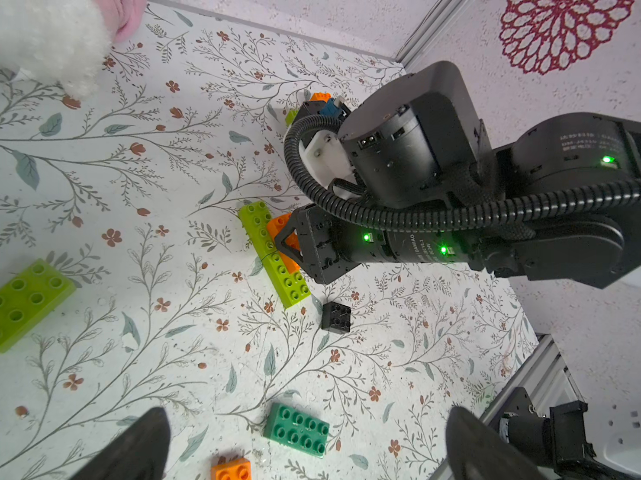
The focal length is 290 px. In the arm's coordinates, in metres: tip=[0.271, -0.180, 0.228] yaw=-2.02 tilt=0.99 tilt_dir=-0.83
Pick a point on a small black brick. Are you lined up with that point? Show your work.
Small black brick: at (336, 312)
Where the gripper would land if lowered vertically: (195, 406)
Offset right in the picture ≈ 0.153 m
Offset up in the picture ≈ 0.098 m
Picture right, in the arm's axes = (cos(yaw), sin(yaw)) = (cos(-2.02), sin(-2.02)) = (-0.434, -0.901)
Picture up, in the arm's axes = (-sin(yaw), cos(yaw)) = (0.901, -0.434)
Move = offset right × picture right + offset up × picture up = 0.153 × (-0.434, -0.901) + 0.098 × (0.901, -0.434) = (0.022, -0.180) m
New position = tip + move = (0.271, -0.180) + (0.022, -0.180) = (0.293, -0.360) m
Length of the move = √(0.022² + (-0.180)²) = 0.181 m
Lined up (within 0.02 m)? 0.181 ≥ 0.02, so no
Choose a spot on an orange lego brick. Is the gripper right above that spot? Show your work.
Orange lego brick: at (230, 474)
Where the gripper would land if lowered vertically: (195, 406)
Offset right in the picture ≈ 0.034 m
Offset up in the picture ≈ -0.051 m
Picture right, in the arm's axes = (cos(yaw), sin(yaw)) = (cos(-2.02), sin(-2.02)) = (-0.434, -0.901)
Picture up, in the arm's axes = (-sin(yaw), cos(yaw)) = (0.901, -0.434)
Move = offset right × picture right + offset up × picture up = 0.034 × (-0.434, -0.901) + (-0.051) × (0.901, -0.434) = (-0.061, -0.009) m
New position = tip + move = (0.271, -0.180) + (-0.061, -0.009) = (0.210, -0.189) m
Length of the move = √((-0.061)² + (-0.009)²) = 0.062 m
Lined up (within 0.02 m)? 0.062 ≥ 0.02, so no
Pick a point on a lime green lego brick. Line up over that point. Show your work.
Lime green lego brick: at (10, 312)
Where the gripper would land if lowered vertically: (195, 406)
Offset right in the picture ≈ -0.147 m
Offset up in the picture ≈ 0.062 m
Picture right, in the arm's axes = (cos(yaw), sin(yaw)) = (cos(-2.02), sin(-2.02)) = (-0.434, -0.901)
Picture up, in the arm's axes = (-sin(yaw), cos(yaw)) = (0.901, -0.434)
Move = offset right × picture right + offset up × picture up = -0.147 × (-0.434, -0.901) + 0.062 × (0.901, -0.434) = (0.120, 0.106) m
New position = tip + move = (0.271, -0.180) + (0.120, 0.106) = (0.391, -0.074) m
Length of the move = √(0.120² + 0.106²) = 0.160 m
Lined up before moving (within 0.02 m)? 0.160 ≥ 0.02, so no
